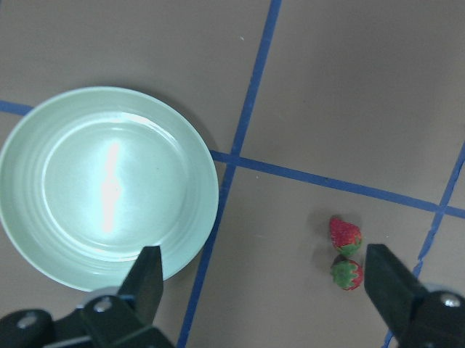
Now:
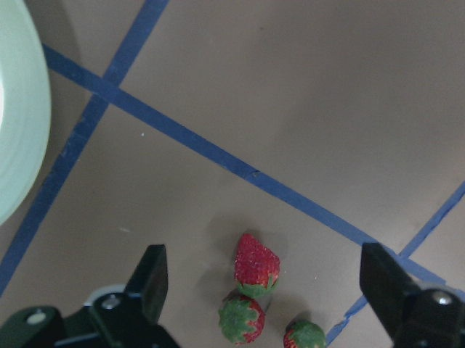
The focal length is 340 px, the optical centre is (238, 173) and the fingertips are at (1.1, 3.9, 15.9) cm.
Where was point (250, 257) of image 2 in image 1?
[339, 229]
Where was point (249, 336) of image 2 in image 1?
[355, 280]
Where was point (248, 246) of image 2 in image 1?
[336, 224]
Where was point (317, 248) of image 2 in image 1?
[381, 215]
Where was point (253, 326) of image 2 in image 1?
[356, 273]
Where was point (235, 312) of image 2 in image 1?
[342, 269]
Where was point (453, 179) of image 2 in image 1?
[454, 145]
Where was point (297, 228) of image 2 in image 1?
[363, 206]
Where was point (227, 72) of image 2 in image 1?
[293, 130]
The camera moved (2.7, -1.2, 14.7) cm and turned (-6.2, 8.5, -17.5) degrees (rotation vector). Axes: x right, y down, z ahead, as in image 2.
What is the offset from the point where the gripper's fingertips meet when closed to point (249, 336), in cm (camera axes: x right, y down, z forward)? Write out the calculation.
In image 1: (355, 280)
Lens distortion: small
With the camera's turn undone = (355, 280) rotated by (6.2, -8.5, 17.5) degrees = (270, 259)
Parallax in y = 259 − 336 = -77 px
Pixels from centre = 259 − 173 = 86 px
Depth = (focal length × move down − pixels from centre × move ahead) ÷ parallax = (340 × (-1.2) − 86 × 14.7) ÷ (-77) = (-408 − 1264.2) ÷ (-77) = -1672.2 ÷ (-77) = 21.7 cm
Right of the camera = (x − centre x) × depth ÷ focal length = (249 − 238) × 21.7 ÷ 340 = 0.7 cm
Down from the camera = (y − centre y) × depth ÷ focal length = (336 − 173) × 21.7 ÷ 340 = 10.4 cm
From the fingertips = (right, down, depth) − fingertips = (0.7, 10.4, 21.7) − (1.1, 3.9, 15.9) = (-0.4, 6.5, 5.8) cm
Between the fingers? no
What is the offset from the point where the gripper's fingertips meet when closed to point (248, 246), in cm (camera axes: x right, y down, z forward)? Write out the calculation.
In image 1: (336, 224)
Lens distortion: small
With the camera's turn undone = (336, 224) rotated by (6.2, -8.5, 17.5) degrees = (270, 205)
Parallax in y = 205 − 246 = -41 px
Pixels from centre = 205 − 173 = 32 px
Depth = (focal length × move down − pixels from centre × move ahead) ÷ parallax = (340 × (-1.2) − 32 × 14.7) ÷ (-41) = (-408 − 470.4) ÷ (-41) = -878.4 ÷ (-41) = 21.4 cm
Right of the camera = (x − centre x) × depth ÷ focal length = (248 − 238) × 21.4 ÷ 340 = 0.6 cm
Down from the camera = (y − centre y) × depth ÷ focal length = (246 − 173) × 21.4 ÷ 340 = 4.6 cm
From the fingertips = (right, down, depth) − fingertips = (0.6, 4.6, 21.4) − (1.1, 3.9, 15.9) = (-0.5, 0.7, 5.5) cm
Between the fingers? no
